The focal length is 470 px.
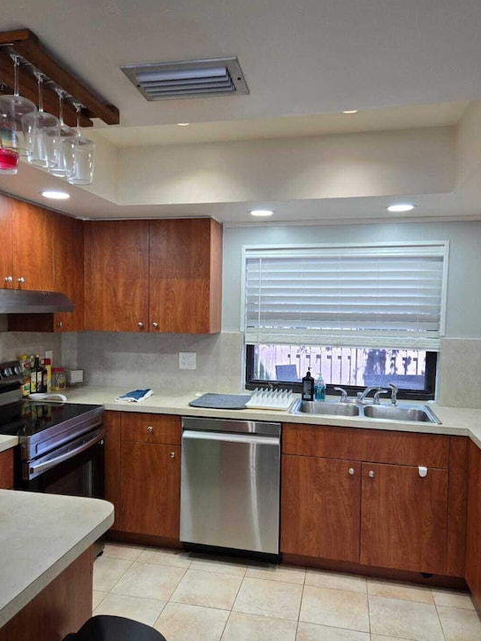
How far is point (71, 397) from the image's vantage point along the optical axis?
3.15 meters

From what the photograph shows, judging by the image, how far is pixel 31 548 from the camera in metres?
1.12

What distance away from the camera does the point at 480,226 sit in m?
3.06

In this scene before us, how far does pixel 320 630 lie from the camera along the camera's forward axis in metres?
2.24

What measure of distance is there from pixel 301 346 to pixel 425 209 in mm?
1220

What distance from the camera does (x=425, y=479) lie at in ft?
8.60

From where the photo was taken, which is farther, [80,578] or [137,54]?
[80,578]

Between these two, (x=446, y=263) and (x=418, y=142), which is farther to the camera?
(x=446, y=263)

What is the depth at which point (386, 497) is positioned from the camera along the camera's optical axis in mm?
2678

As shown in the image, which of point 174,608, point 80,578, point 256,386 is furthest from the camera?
point 256,386

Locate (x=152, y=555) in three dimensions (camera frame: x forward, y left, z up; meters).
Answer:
(2.90, 0.56, -1.48)

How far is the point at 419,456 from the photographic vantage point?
263cm

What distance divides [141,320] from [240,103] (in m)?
2.08

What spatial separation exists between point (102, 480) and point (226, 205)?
1911 millimetres

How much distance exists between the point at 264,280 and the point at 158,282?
77cm

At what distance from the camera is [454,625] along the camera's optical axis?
230 centimetres

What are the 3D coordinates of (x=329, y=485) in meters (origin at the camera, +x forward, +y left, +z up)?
(2.75, -0.52, -0.97)

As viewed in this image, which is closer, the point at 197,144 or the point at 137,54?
the point at 137,54

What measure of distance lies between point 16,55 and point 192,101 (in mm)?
472

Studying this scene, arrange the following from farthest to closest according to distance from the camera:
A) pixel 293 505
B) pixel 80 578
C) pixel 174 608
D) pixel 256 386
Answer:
pixel 256 386 > pixel 293 505 > pixel 174 608 > pixel 80 578

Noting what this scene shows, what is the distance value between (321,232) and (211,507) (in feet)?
6.48

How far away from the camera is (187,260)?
3179 millimetres

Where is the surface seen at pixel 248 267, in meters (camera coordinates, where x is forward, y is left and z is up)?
(3.44, -0.05, 0.38)
